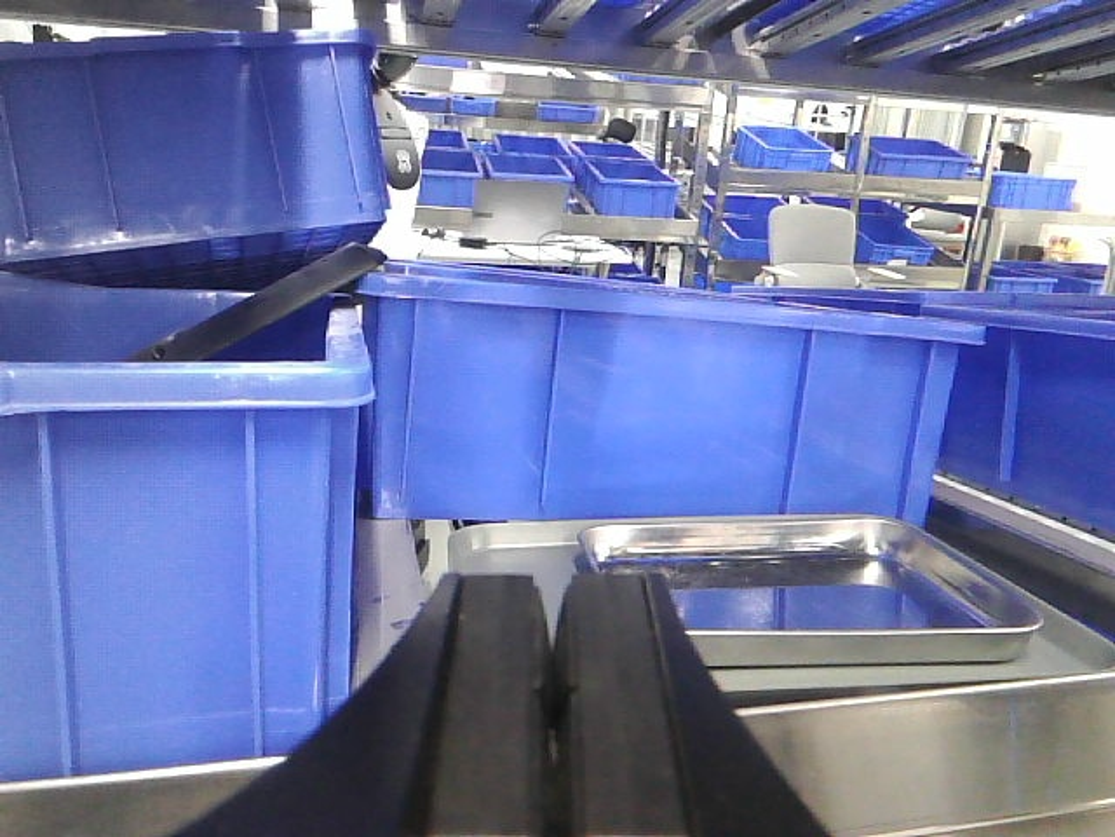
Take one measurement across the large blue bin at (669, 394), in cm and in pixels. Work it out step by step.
Physical span ≈ 17.3 cm
Opposite edges: (667, 513), (671, 290)
Apparent span = √((671 − 667)² + (513 − 290)²) = 223 px
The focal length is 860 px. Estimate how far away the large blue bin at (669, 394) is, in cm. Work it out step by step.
Distance = focal length × physical span / apparent span = 860 × 17.3 / 223 = 66.7 cm
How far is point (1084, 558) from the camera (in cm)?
60.2
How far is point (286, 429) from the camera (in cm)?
32.5
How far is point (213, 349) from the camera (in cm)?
58.9
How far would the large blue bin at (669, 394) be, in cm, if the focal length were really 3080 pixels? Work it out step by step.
Distance = focal length × physical span / apparent span = 3080 × 17.3 / 223 = 238.9 cm
